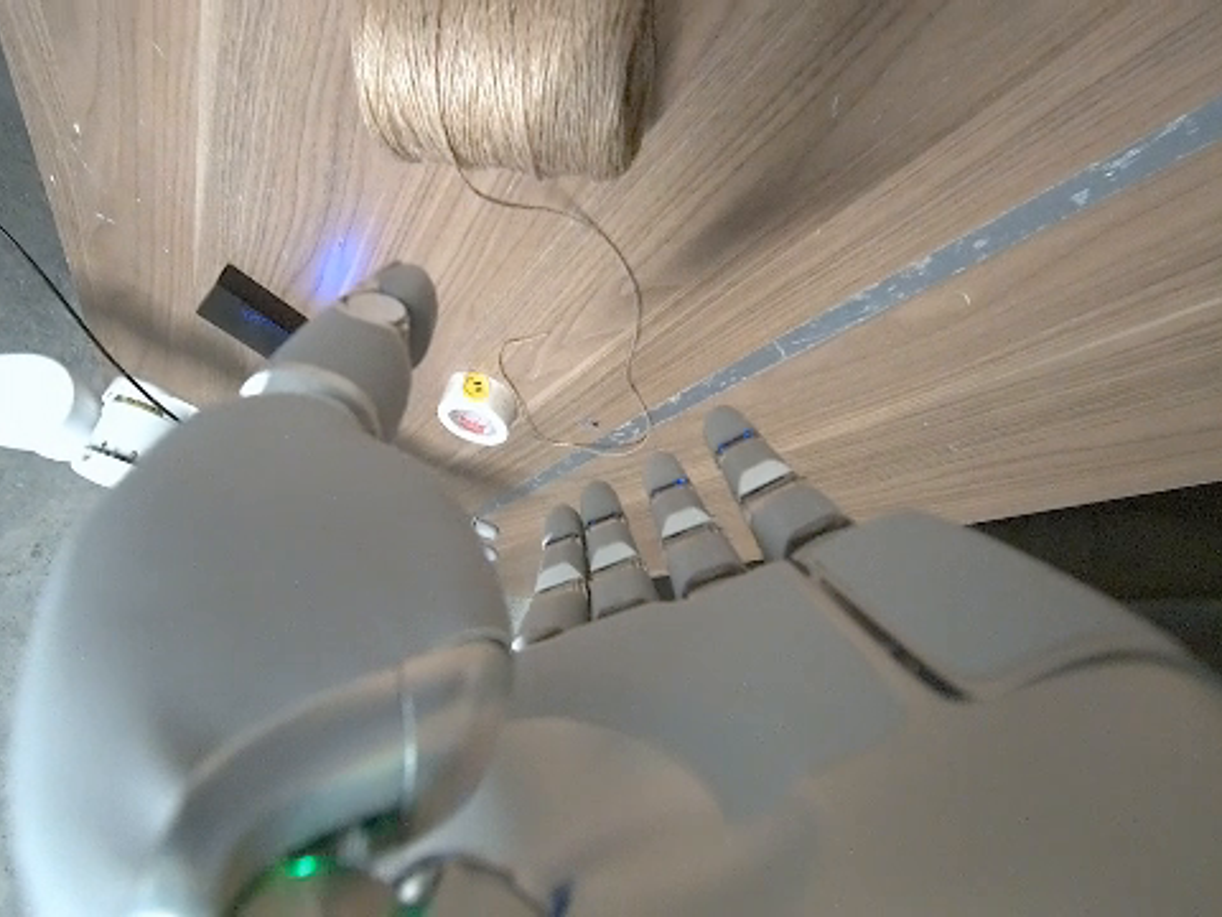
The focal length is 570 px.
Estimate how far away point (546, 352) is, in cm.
43.7
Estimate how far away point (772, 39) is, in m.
0.230
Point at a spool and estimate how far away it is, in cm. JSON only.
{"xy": [500, 80], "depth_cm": 20.7}
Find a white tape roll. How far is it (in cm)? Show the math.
Pixel: (477, 398)
Edges: (443, 394), (513, 422)
Span in pixels = sqrt((513 - 443)^2 + (422 - 394)^2) = 75 px
Real span ≈ 6.5 cm
Depth = focal length * real span / span in pixels = 570 * 6.5 / 75 = 49.4 cm
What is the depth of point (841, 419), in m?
0.416
